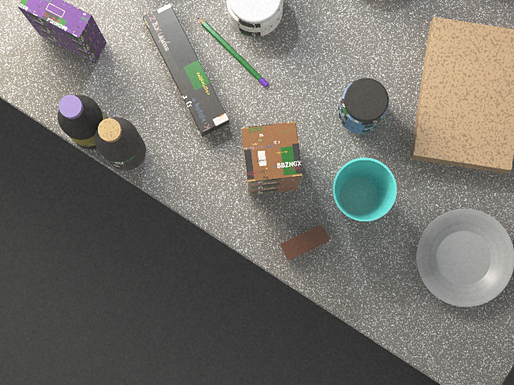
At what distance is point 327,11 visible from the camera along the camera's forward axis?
78.93 inches

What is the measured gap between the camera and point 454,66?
76.81 inches

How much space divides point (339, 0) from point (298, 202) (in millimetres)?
310

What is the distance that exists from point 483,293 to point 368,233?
0.190m

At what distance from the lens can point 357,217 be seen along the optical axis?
1888 mm

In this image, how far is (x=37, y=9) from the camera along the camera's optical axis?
181.4 centimetres

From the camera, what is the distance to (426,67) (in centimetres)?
195.6

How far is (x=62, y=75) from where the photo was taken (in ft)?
6.545

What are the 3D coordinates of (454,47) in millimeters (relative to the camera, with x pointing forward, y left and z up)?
(1953, -289, 211)

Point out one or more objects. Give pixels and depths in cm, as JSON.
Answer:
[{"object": "box", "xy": [65, 26], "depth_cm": 181.2}, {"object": "plate", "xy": [465, 257], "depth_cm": 196.9}]

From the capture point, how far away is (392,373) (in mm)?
2676

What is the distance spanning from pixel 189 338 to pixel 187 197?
0.758 m

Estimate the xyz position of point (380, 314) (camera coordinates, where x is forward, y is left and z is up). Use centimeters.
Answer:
(196.5, -18.1, -17.9)

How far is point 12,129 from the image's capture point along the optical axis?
2717 millimetres

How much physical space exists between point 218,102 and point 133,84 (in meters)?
0.137
